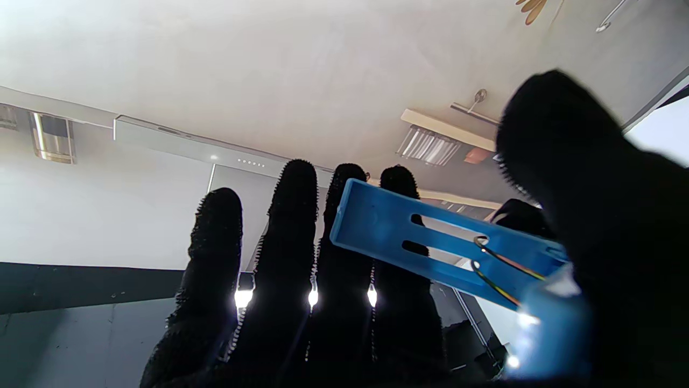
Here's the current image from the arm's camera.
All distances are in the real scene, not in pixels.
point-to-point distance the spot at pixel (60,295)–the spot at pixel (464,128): 252.5 cm
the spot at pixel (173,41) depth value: 47.8 cm
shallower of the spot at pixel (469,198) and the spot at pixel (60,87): the spot at pixel (60,87)
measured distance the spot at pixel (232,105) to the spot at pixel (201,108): 5.8 cm
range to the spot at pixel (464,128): 73.9 cm
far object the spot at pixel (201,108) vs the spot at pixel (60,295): the spot at pixel (60,295)
